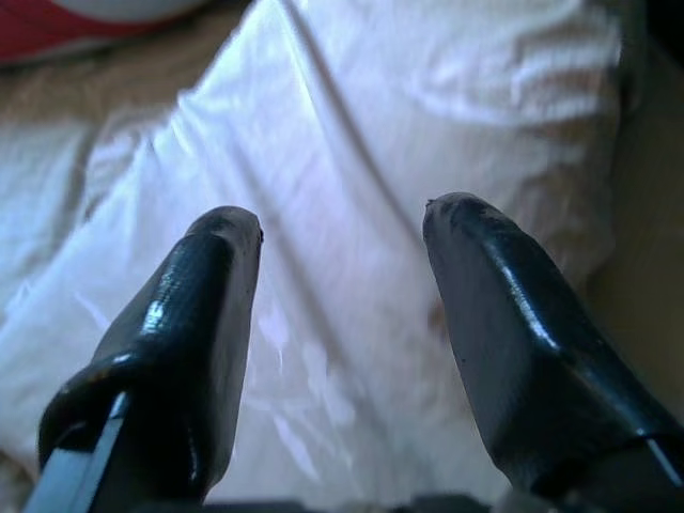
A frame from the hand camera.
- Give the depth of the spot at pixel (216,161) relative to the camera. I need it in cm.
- The depth is 32.7 centimeters.
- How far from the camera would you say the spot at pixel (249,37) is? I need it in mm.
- Approximately 409 millimeters.
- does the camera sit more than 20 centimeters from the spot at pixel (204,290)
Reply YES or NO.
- NO
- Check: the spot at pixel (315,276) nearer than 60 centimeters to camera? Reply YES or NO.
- YES
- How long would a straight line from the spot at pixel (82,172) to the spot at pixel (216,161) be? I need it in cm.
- 29.9 centimeters
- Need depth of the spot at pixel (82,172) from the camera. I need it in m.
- Its depth is about 0.527 meters.
